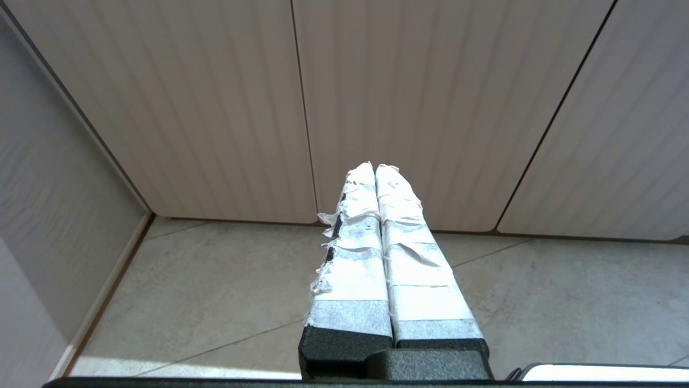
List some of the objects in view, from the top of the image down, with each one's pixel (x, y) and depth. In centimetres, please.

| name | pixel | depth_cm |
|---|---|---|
| beige wooden cabinet | [459, 96] | 57.7 |
| beige wooden cabinet | [199, 103] | 61.9 |
| beige wooden cabinet | [613, 161] | 66.0 |

